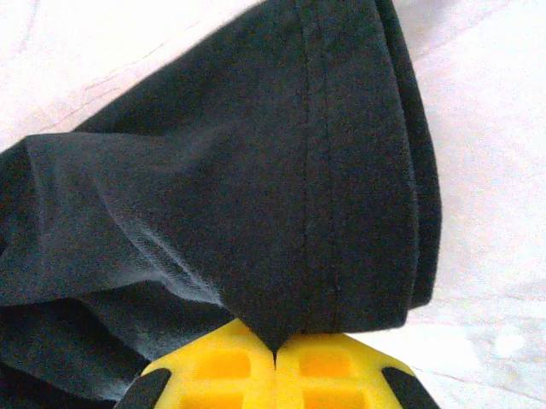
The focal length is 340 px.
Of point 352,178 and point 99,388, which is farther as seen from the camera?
point 99,388

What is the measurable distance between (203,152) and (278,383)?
0.271ft

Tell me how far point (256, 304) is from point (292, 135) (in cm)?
5.6

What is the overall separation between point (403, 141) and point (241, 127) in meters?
0.056

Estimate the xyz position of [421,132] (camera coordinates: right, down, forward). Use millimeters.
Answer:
(51, -24, 111)

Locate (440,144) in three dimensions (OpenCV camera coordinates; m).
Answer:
(0.063, -0.022, 0.122)

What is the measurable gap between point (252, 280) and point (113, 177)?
69 millimetres

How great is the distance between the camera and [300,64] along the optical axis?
11.8cm

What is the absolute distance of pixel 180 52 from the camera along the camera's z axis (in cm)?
15.0

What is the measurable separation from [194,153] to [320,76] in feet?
0.169

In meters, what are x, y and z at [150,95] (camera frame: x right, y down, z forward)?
(-0.050, -0.047, 0.142)

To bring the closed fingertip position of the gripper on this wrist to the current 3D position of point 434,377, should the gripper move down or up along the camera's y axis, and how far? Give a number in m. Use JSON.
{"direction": "down", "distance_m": 0.036}

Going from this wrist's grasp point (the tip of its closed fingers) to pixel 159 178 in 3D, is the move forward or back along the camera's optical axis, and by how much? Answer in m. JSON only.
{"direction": "forward", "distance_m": 0.023}

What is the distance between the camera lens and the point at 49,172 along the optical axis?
154mm

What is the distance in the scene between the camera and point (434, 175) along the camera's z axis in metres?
0.112

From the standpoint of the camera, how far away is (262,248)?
0.329ft

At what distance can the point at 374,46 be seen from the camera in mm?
110

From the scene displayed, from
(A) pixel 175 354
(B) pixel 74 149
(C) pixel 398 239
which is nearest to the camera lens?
(A) pixel 175 354

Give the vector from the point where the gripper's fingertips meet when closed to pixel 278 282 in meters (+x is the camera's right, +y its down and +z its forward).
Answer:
(0.001, -0.014, 0.001)

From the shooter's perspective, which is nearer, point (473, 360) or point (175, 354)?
point (175, 354)

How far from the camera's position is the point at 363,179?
10.2cm

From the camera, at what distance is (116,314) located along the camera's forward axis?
15.9 centimetres

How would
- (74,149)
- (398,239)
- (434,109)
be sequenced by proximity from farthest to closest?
(74,149) > (434,109) > (398,239)

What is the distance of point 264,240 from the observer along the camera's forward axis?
0.101 meters

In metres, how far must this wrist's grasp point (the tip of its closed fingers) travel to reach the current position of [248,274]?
0.017

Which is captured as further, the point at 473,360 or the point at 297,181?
the point at 473,360

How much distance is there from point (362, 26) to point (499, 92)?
0.052 metres
